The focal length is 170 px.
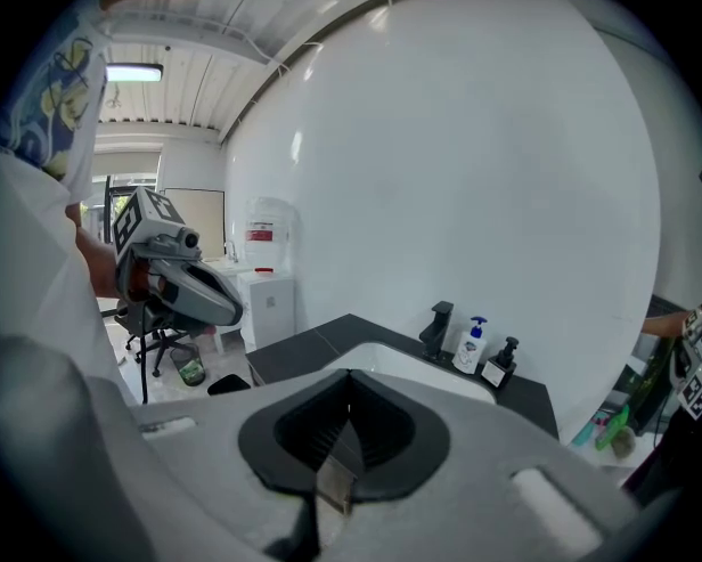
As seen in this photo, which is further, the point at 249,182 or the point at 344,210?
the point at 249,182

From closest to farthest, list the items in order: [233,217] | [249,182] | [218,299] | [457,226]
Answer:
1. [218,299]
2. [457,226]
3. [249,182]
4. [233,217]

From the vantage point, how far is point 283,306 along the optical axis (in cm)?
101.6

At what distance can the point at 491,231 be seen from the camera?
40.5 cm

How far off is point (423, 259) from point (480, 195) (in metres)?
0.269

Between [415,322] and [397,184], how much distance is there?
1.666ft

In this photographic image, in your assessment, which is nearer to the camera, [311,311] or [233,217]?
[311,311]

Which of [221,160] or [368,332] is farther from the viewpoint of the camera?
[221,160]

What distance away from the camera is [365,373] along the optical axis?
0.320 ft

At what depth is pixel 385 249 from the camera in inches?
24.96

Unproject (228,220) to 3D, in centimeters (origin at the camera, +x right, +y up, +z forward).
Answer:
(-174.2, 86.3, 206.5)

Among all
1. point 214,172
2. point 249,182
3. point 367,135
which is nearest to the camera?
point 367,135

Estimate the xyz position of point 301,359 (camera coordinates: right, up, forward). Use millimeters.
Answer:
(-142, -226, 456)

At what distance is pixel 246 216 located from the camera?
0.865 m

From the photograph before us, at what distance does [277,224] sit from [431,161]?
0.816 m

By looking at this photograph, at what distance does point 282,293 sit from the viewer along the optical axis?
990 mm

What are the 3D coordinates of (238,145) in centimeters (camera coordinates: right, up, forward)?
(-151.2, 183.5, 170.8)

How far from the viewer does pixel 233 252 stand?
68.90 inches

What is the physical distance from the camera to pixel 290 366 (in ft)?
1.388

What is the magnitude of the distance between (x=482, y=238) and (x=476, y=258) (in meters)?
0.060

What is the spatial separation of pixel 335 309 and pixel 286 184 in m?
0.873

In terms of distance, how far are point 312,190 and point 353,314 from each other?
68.0cm

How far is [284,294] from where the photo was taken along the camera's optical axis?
1.005 metres
